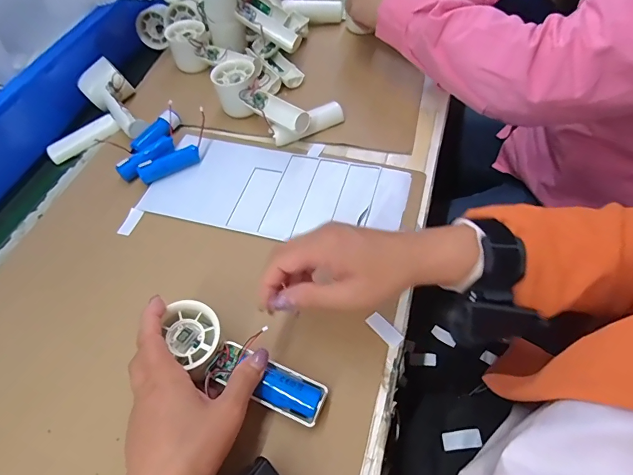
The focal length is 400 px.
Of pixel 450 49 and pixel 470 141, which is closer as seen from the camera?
pixel 450 49

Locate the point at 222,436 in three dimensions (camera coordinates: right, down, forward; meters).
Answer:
(-0.060, 0.128, 0.260)

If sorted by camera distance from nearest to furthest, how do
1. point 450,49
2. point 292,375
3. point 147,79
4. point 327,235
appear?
point 327,235
point 292,375
point 450,49
point 147,79

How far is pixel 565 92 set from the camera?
0.38 meters

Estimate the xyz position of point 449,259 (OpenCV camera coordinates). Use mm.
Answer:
(98, 16, 299)

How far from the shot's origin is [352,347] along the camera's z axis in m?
0.36

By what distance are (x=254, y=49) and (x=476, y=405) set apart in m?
0.54

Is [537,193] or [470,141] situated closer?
[537,193]

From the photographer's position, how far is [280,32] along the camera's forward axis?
1.876 ft

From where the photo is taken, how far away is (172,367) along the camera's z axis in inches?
11.52

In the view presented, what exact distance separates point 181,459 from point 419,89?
512mm

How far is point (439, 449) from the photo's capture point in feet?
1.27

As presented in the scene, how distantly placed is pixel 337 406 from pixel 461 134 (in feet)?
1.98

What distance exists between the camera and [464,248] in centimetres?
30.3

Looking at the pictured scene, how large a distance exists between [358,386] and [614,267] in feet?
0.71

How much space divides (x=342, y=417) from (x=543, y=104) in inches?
13.65

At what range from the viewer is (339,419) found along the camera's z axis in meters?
0.33

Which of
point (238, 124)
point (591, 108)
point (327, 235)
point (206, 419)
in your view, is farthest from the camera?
point (238, 124)

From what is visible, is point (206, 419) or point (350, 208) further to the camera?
point (350, 208)

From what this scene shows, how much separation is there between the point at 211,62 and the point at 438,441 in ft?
1.82

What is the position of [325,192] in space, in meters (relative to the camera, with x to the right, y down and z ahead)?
(0.010, -0.050, 0.455)

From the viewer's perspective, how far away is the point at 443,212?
69.8cm

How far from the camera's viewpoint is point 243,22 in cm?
57.4
